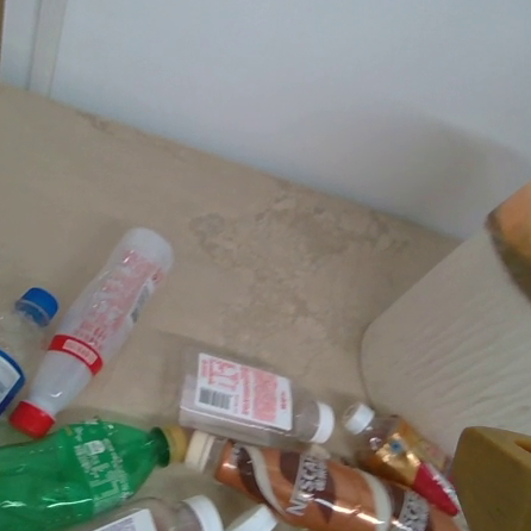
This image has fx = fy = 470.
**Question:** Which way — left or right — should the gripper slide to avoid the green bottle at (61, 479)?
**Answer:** right

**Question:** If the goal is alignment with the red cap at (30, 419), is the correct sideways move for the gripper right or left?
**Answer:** left

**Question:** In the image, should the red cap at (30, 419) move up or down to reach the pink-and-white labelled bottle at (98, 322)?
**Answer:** up

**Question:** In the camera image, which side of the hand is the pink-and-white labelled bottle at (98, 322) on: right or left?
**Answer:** left

